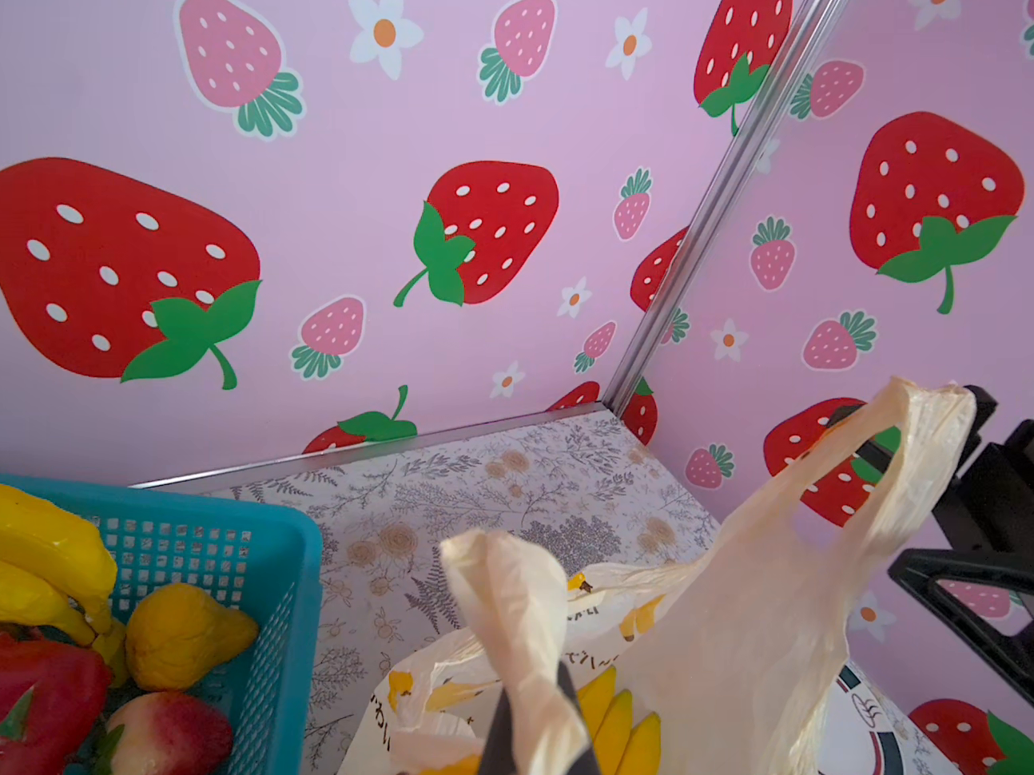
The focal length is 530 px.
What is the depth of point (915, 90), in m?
0.635
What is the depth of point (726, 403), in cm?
85.0
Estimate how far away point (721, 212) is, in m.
0.814
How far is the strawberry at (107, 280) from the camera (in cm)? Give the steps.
Actual span ≈ 15.9 cm
Opposite edges: (85, 375), (131, 179)
Apparent span = sqrt((131 - 85)^2 + (375 - 179)^2) = 201 px
Depth = focal length * actual span / apparent span = 530 * 15.9 / 201 = 41.9 cm
